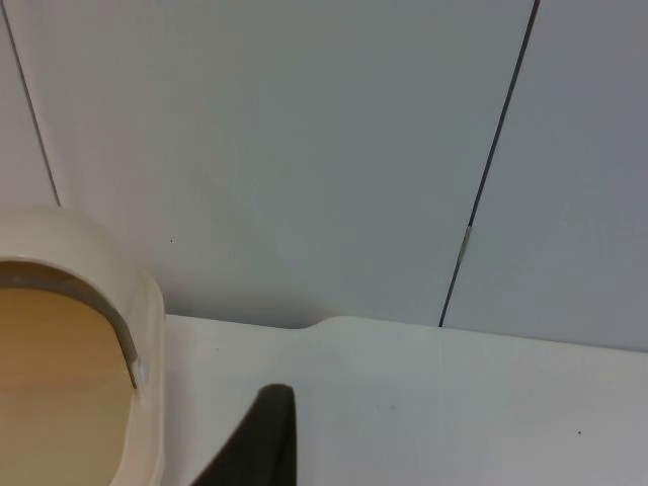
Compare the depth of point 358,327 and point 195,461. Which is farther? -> Point 358,327
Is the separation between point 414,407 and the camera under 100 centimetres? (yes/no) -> Yes
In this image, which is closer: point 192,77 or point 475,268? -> Point 192,77
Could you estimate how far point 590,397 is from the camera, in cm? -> 62.9 centimetres
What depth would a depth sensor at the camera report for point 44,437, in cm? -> 54.8 centimetres
